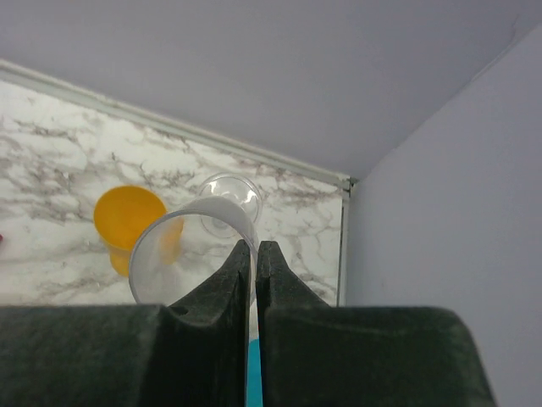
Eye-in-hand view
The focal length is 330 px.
### What is the depth value of point 241,259? In millimetres, please. Reply in plain English.
117mm, roughly.

### Along the viewing direction, how far away is point 257,226? In millimetres, please. Reply in plain English.
Approximately 630mm.

### How far from the camera would you say point 109,22 is? In millimetres, please. Reply in plain English.
Looks like 503mm.

### Estimate how far from the lens point 127,196 is. In millimetres, please. Reply in plain English.
Depth: 415mm.

### Find the depth of point 389,30. In millimetres, please. Reply in plain English.
Estimated at 452mm.

### depth check: point 44,35 vs point 485,135, which is farther
Reply in plain English.
Point 44,35.

